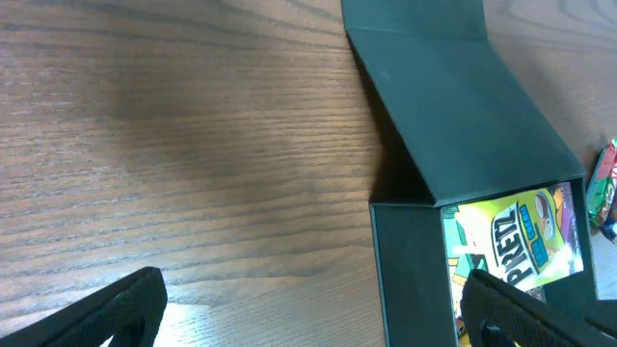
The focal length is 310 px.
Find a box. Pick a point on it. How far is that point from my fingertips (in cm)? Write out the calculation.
Where the fingertips would meet: pixel (308, 284), depth ≈ 9.5 cm
Box: pixel (487, 149), depth ≈ 26.0 cm
Forward = object depth − fingertip depth = 26.0 − 9.5 = 16.5 cm
Right of the fingertips ≈ 14.8 cm
Down from the fingertips ≈ -5.4 cm
Distance = √(forward² + right² + down²) = √(16.5² + 14.8² + (-5.4)²) = 22.8 cm
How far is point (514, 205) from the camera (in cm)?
24.2
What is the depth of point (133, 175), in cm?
21.1
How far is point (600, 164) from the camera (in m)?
0.450
